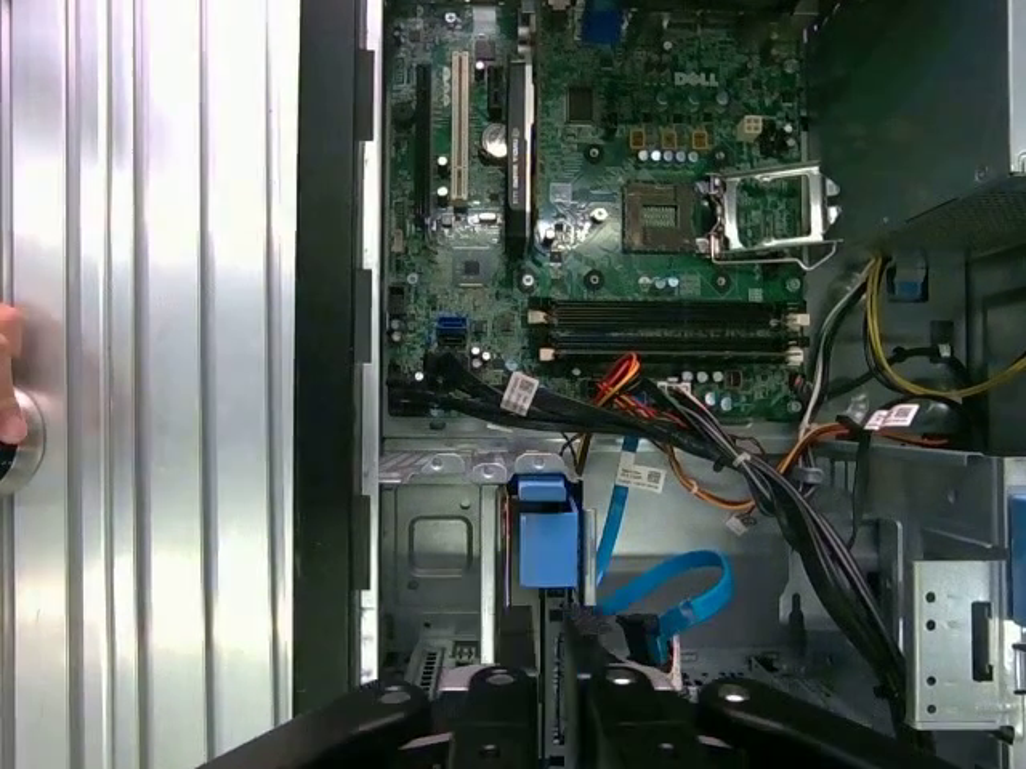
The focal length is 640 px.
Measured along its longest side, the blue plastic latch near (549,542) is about 0.041 m.
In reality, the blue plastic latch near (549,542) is 0.021 m wide.
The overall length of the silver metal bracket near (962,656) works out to 0.061 m.
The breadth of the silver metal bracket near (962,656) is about 0.038 m.
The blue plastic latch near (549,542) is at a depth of 0.229 m.
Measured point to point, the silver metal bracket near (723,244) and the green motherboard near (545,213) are 0.106 m apart.
